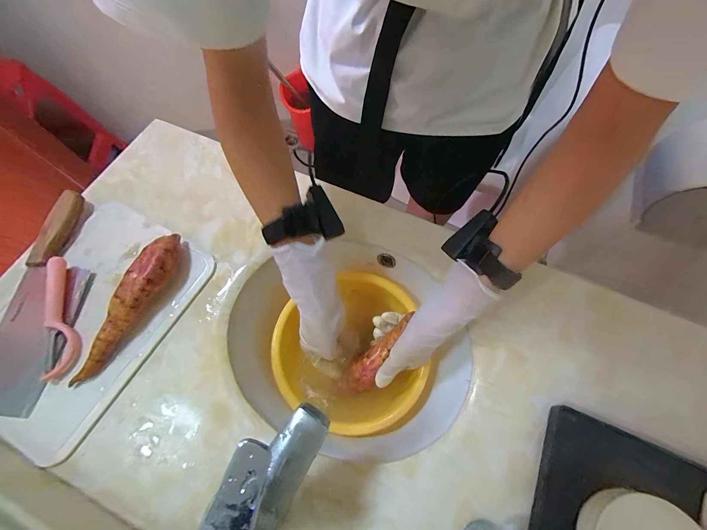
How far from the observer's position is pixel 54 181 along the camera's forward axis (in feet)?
3.834

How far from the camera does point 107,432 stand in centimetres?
34.0

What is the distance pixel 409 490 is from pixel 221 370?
25.4 centimetres

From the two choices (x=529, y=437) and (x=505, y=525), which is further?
(x=529, y=437)

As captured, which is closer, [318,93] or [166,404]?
[166,404]

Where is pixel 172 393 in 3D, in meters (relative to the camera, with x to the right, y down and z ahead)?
(-0.217, 0.155, 0.358)

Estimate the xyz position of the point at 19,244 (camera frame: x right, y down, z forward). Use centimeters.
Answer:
(-117.8, -7.3, 104.8)

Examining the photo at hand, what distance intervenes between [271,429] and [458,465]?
212 millimetres

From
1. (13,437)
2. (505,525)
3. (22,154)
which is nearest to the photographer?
(505,525)

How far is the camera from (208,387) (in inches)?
14.16

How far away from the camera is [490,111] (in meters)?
0.428

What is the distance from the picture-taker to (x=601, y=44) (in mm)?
436

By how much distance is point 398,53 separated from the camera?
0.335 meters

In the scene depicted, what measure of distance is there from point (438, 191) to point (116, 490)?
654 mm

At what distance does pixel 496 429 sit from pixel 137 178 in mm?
624

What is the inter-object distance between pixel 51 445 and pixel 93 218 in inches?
11.68

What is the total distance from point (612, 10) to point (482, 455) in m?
0.606

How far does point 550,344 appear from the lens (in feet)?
1.229

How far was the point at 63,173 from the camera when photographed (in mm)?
1182

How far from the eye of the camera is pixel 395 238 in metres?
0.427

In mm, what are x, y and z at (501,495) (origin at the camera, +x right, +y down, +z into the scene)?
(155, 242, 312)

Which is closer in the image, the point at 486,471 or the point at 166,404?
the point at 486,471

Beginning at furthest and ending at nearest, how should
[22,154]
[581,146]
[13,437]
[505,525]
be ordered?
[22,154] → [13,437] → [505,525] → [581,146]
